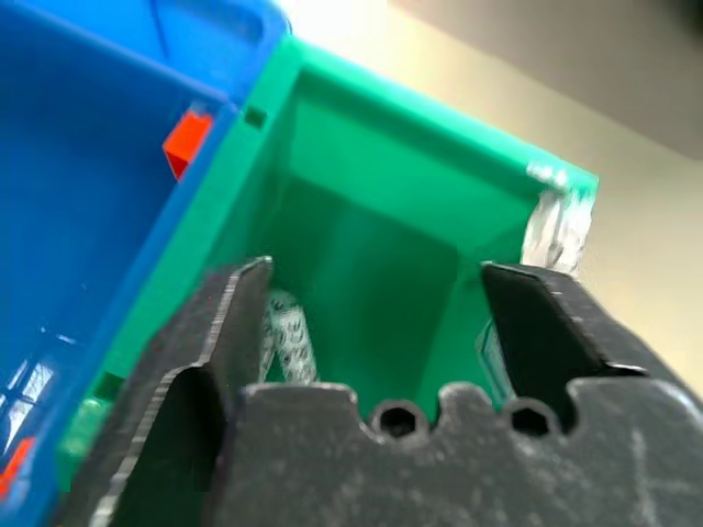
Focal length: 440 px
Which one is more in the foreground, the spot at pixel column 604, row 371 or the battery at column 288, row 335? Going with the spot at pixel column 604, row 371.
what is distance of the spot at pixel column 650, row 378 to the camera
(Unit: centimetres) Somewhere near 5.9 centimetres.
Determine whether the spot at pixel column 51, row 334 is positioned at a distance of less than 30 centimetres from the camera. yep
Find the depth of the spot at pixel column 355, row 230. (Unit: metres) It's 0.201 metres away.
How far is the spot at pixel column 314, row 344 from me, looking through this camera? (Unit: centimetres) About 18.6 centimetres from the camera.
